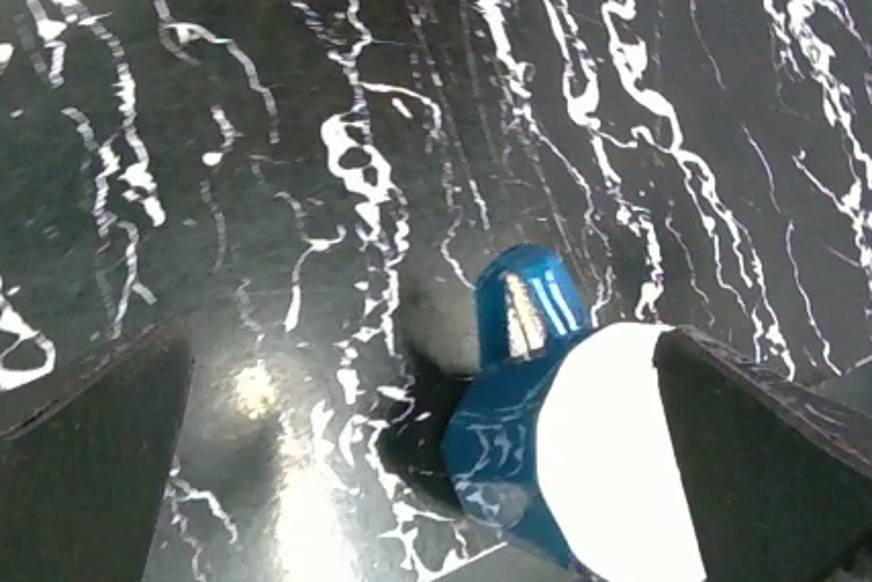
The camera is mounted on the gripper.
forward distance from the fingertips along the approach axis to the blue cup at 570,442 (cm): 2.6
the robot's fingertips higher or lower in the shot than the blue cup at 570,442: higher
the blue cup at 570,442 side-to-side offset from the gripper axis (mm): right by 41
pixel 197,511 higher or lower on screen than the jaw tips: lower
